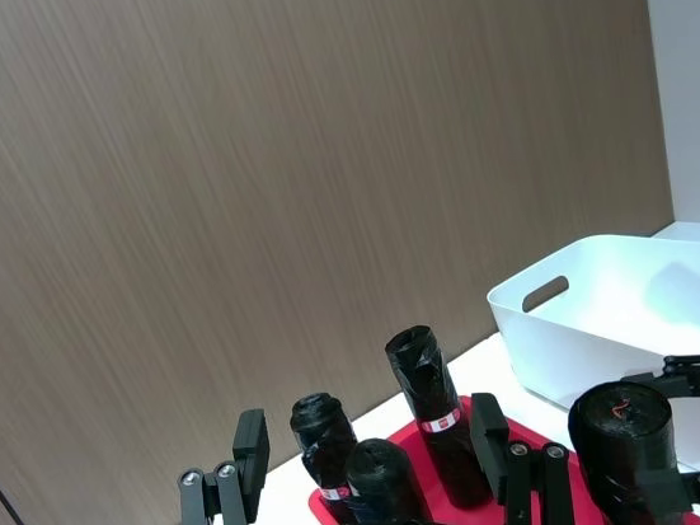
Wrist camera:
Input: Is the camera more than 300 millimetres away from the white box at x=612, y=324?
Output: yes
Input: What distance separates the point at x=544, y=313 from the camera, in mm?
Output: 608 millimetres from the camera.
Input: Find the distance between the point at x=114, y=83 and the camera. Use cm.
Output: I'd say 45.1 centimetres.
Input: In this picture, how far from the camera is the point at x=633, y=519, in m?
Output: 0.266 metres, roughly.
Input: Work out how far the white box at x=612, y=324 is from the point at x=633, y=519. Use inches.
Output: 15.3 inches or so.
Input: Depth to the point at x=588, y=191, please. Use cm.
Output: Approximately 74.2 centimetres.
